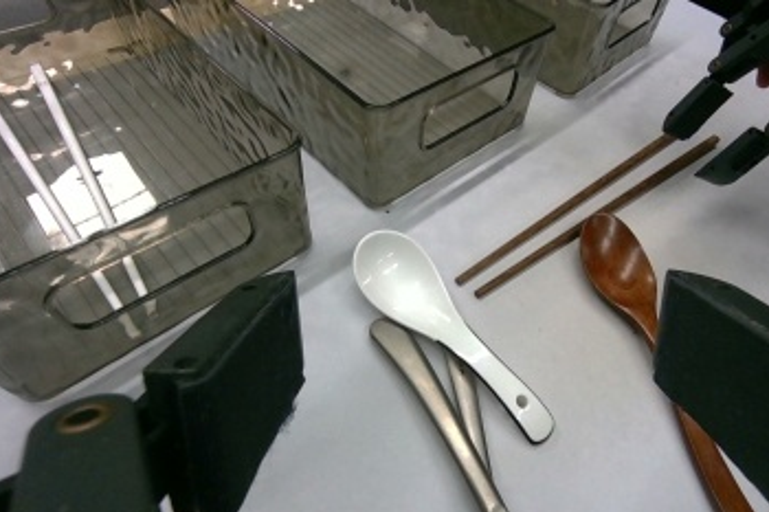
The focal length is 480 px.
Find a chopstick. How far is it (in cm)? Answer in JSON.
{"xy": [510, 273], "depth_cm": 28.0}
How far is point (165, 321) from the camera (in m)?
0.23
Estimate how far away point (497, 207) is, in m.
0.31
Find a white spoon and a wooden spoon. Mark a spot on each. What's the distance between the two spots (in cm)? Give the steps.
White spoon: pixel (398, 277), depth: about 25.6 cm
Wooden spoon: pixel (618, 266), depth: about 27.1 cm
Difference across the image: about 12.4 cm
Depth difference = 27.1 - 25.6 = 1.5 cm
Distance = sqrt(difference across the image^2 + depth difference^2) = sqrt(12.4^2 + 1.5^2) = 12.5 cm
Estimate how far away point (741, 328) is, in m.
0.07
